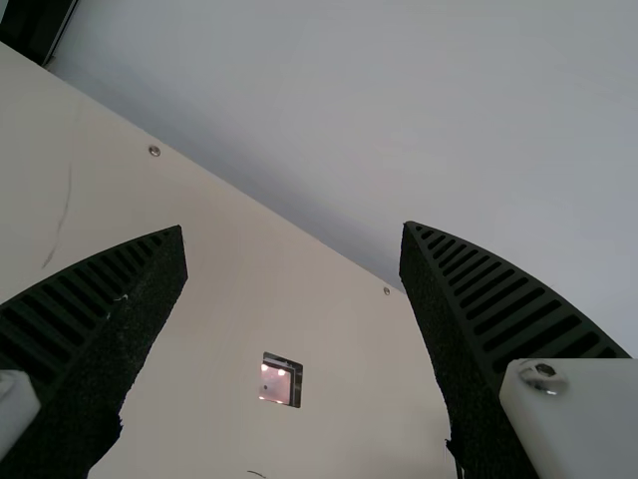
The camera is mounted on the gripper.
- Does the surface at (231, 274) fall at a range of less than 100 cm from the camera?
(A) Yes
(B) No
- (A) Yes
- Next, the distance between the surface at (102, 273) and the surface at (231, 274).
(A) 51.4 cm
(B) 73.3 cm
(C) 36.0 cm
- (C) 36.0 cm
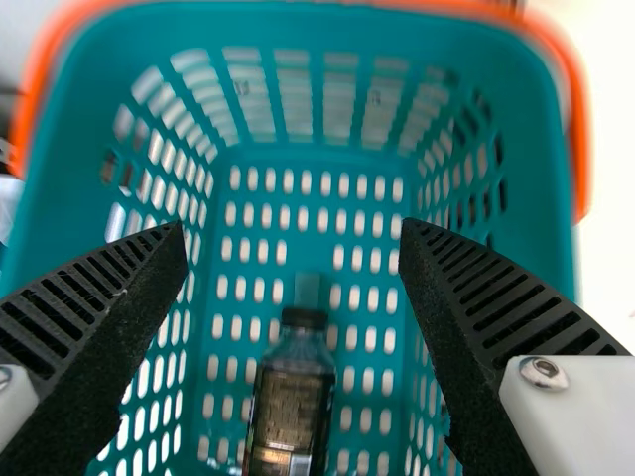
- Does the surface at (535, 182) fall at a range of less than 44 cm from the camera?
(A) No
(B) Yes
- (B) Yes
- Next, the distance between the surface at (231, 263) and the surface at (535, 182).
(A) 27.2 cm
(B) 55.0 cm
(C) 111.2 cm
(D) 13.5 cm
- (A) 27.2 cm
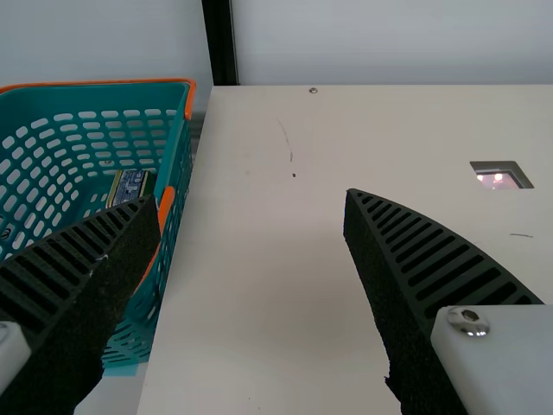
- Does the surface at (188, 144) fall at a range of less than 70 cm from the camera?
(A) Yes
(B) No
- (A) Yes
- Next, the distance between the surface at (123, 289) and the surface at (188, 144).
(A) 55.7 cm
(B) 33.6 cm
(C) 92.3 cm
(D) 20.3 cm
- (B) 33.6 cm
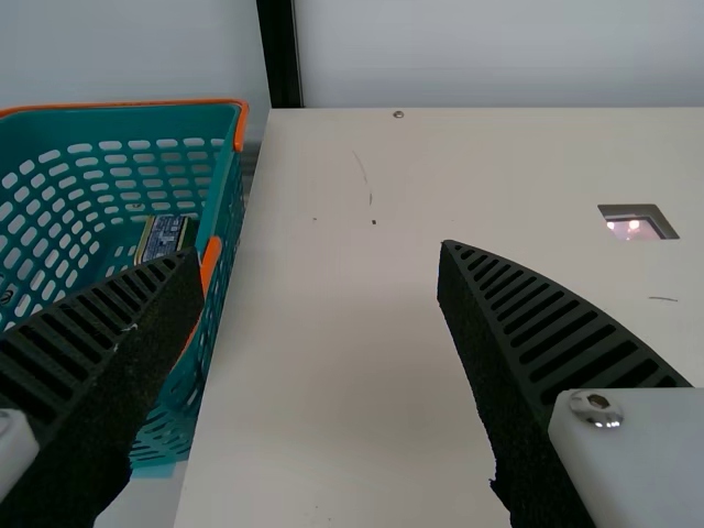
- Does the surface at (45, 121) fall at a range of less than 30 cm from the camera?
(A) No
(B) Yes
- (A) No
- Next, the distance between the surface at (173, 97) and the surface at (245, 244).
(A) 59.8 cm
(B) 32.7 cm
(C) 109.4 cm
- (B) 32.7 cm
